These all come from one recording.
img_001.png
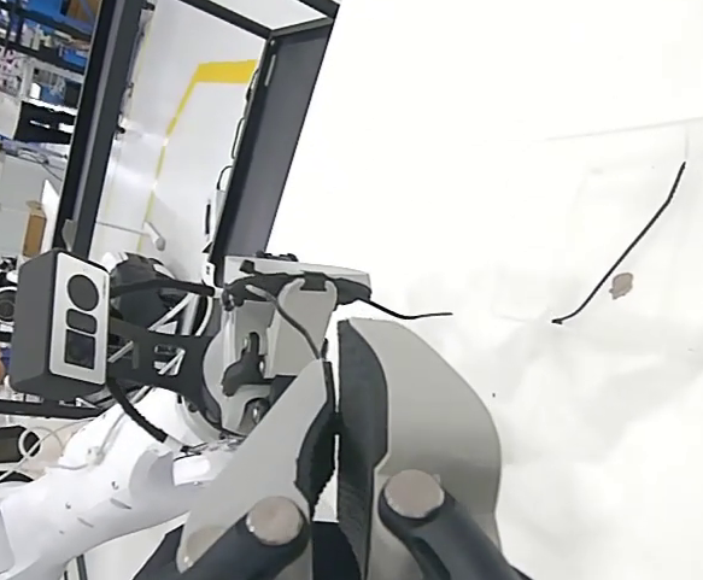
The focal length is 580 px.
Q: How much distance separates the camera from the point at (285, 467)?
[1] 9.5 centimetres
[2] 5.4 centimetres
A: 1
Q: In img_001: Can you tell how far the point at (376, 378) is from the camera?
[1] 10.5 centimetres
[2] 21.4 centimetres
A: 1
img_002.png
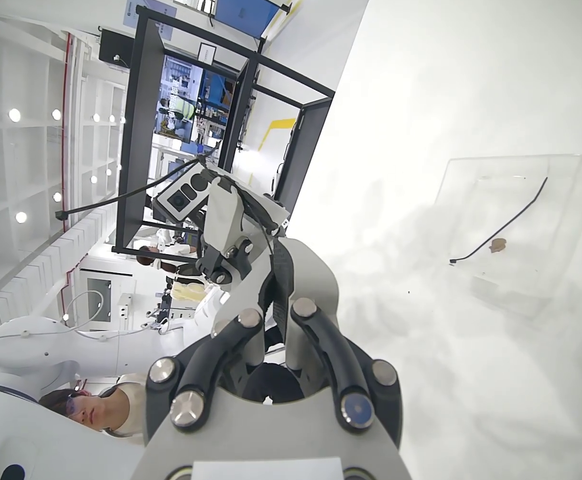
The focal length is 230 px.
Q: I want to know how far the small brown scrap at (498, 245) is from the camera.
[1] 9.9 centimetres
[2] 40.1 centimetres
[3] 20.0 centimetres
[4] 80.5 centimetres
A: 3
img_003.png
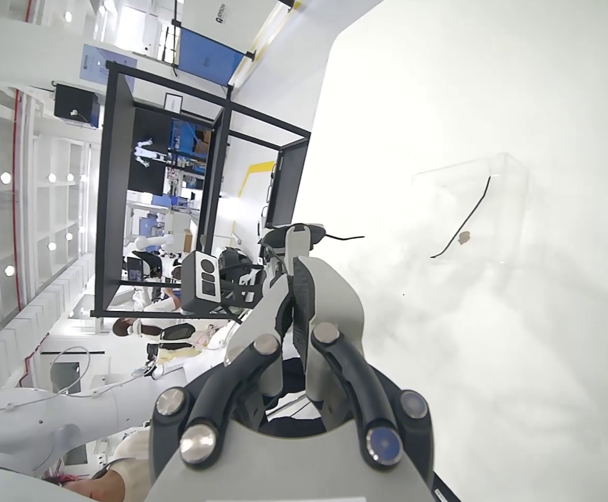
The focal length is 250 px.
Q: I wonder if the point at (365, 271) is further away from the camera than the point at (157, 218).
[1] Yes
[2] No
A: 2
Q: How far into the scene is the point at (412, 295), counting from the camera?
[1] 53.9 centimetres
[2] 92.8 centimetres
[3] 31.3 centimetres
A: 3
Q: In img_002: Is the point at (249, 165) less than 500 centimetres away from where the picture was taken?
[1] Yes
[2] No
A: 1
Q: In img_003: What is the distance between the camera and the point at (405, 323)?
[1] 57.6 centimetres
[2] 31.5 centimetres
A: 2
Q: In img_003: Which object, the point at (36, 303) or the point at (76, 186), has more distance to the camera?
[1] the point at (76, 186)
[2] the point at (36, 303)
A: 1
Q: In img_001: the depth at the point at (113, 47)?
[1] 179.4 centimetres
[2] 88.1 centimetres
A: 2
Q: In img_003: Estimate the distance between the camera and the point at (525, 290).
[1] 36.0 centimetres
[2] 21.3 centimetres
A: 2
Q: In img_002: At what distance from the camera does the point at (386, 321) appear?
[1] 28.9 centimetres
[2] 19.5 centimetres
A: 1
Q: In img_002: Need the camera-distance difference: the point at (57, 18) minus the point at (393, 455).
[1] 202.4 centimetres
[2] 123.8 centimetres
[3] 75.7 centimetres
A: 1
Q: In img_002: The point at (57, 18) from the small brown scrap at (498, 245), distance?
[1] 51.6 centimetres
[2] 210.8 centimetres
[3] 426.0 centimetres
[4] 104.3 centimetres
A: 3
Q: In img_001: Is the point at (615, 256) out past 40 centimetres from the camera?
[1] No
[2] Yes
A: 1
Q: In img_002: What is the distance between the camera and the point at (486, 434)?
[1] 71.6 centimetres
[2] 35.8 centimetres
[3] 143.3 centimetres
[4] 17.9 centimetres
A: 4
